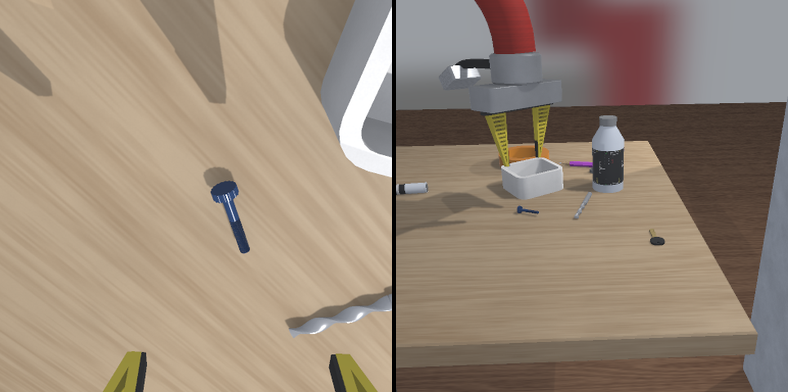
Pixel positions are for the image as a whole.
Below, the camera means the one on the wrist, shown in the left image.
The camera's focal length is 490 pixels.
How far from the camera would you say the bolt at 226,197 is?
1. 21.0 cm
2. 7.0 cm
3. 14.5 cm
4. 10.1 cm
1
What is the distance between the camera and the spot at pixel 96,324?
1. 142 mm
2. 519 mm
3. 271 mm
3
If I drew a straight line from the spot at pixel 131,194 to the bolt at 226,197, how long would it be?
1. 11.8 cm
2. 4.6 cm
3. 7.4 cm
2
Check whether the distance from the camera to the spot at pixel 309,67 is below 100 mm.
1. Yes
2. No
2
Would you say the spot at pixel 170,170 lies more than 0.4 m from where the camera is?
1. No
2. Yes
1
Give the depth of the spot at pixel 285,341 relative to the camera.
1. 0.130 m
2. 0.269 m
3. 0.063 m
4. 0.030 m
2
